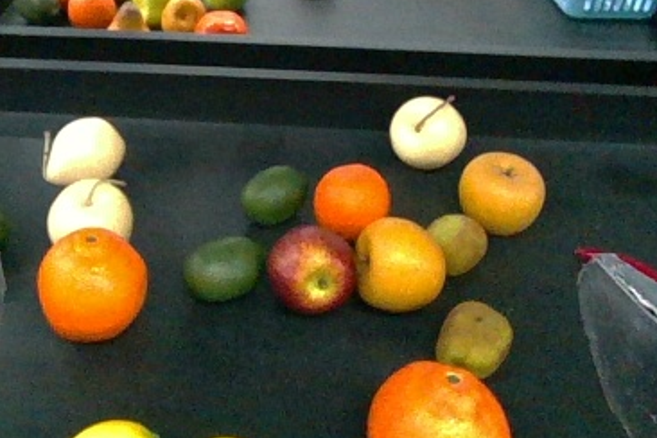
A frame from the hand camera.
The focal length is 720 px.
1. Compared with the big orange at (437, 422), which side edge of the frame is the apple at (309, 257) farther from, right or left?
right
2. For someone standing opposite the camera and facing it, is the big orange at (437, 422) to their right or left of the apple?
left
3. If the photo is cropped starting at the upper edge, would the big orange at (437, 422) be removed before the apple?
no
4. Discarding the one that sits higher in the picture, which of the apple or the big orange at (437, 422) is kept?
the big orange
